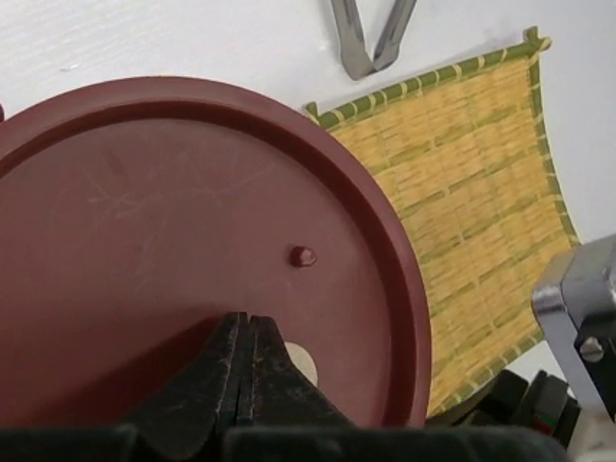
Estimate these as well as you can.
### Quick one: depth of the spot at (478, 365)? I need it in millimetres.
around 393 millimetres

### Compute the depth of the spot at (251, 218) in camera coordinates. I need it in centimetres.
around 14.8 centimetres

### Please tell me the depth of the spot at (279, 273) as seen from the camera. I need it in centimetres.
around 15.0 centimetres

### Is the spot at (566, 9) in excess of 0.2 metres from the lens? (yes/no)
yes

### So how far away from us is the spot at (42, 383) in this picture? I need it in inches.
around 4.7 inches

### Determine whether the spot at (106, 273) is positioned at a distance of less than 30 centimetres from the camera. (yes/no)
yes

